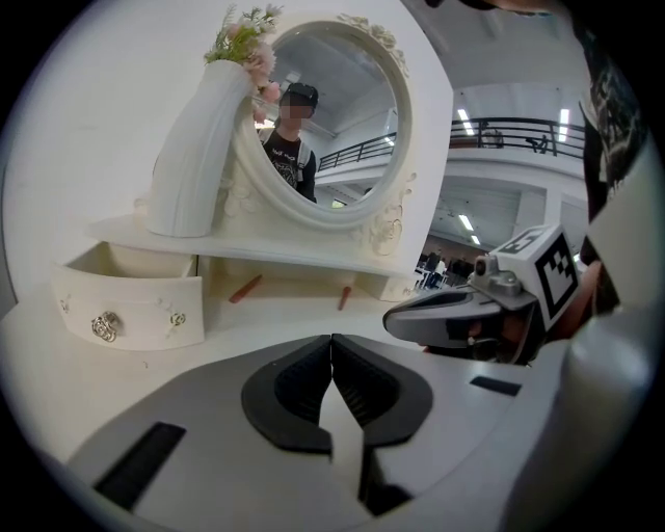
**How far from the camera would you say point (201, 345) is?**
around 0.124 m

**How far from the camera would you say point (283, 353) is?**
around 0.076 m

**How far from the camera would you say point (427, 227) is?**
around 0.697 m

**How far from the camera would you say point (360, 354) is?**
around 0.074 m

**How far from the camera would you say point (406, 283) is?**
around 0.431 m

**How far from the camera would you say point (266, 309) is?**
around 0.229 m

